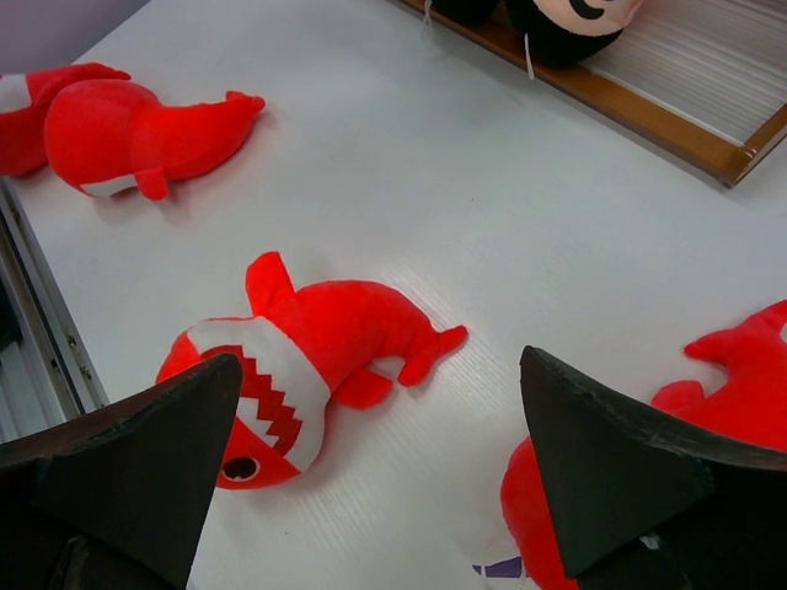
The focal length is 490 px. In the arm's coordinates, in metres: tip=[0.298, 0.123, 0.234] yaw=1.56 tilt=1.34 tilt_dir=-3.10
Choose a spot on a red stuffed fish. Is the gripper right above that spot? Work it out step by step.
Red stuffed fish: at (113, 138)
Where the gripper would land: (463, 460)
Offset right in the picture ≈ -0.299 m
Offset up in the picture ≈ 0.291 m
Picture right, in the arm's axes = (cos(yaw), sin(yaw)) = (cos(1.56), sin(1.56)) = (0.011, 1.000)
Picture up, in the arm's axes = (-sin(yaw), cos(yaw)) = (-1.000, 0.011)
Move = offset right × picture right + offset up × picture up = -0.299 × (0.011, 1.000) + 0.291 × (-1.000, 0.011) = (-0.294, -0.296) m
Goal = tip + move = (0.298, 0.123) + (-0.294, -0.296) = (0.004, -0.173) m
Length of the move = √((-0.294)² + (-0.296)²) = 0.417 m
Lined up (within 0.02 m)? 0.417 ≥ 0.02, so no
